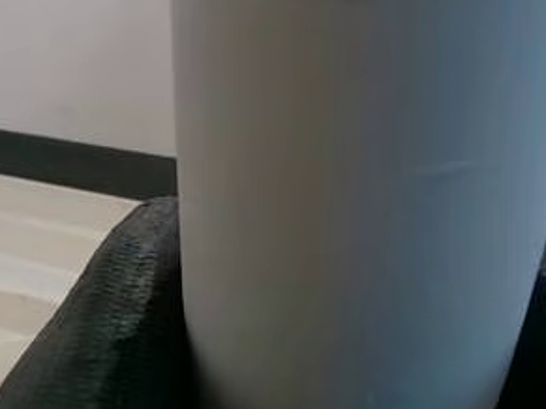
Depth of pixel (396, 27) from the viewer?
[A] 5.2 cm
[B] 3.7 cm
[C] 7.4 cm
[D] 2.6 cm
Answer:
[A] 5.2 cm
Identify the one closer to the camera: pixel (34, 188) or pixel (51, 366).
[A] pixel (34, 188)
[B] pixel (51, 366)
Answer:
[B] pixel (51, 366)
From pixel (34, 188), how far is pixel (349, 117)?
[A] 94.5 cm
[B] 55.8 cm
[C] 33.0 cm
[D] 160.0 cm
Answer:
[B] 55.8 cm
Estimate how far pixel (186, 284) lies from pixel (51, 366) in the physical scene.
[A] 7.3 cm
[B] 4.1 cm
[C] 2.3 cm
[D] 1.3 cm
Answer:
[D] 1.3 cm
